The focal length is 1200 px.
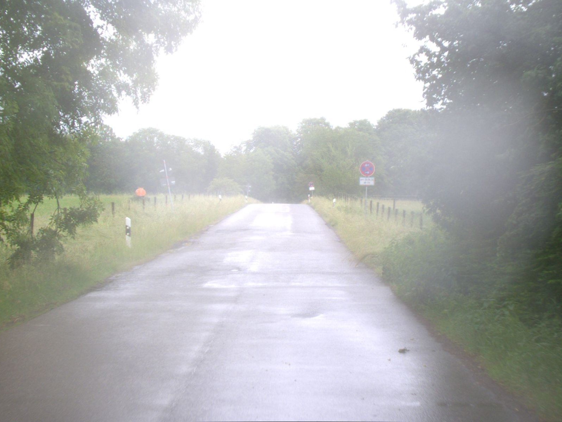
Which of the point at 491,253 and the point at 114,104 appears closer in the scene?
the point at 491,253

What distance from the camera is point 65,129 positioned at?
2029cm

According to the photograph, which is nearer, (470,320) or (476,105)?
(470,320)

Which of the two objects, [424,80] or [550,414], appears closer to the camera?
[550,414]

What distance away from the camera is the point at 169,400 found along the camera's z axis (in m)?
8.94

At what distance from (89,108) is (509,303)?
347 inches

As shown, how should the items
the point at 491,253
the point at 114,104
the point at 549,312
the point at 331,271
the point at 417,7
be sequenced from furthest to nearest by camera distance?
the point at 331,271 > the point at 114,104 > the point at 491,253 > the point at 417,7 > the point at 549,312

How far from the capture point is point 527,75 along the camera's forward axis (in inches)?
519

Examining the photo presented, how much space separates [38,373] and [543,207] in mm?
6670

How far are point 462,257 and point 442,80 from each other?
10.5 ft

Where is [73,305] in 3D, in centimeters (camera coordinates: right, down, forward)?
(-298, 134, 1737)

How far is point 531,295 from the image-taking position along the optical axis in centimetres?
1217

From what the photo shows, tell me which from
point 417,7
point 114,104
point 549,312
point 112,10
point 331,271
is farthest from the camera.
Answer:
point 331,271

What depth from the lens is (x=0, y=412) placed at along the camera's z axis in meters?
8.50

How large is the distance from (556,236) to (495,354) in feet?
7.26

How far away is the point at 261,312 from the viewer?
1555cm

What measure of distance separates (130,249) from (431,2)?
16.7 m

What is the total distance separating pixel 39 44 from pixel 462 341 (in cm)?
883

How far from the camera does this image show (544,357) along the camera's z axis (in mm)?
9836

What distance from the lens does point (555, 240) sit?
501 inches

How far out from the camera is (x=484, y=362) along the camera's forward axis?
36.3 ft

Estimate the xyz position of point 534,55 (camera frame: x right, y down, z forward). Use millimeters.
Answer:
(2916, -1777, 13792)

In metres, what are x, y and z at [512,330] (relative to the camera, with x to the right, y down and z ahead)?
(2.10, 1.08, 10.93)
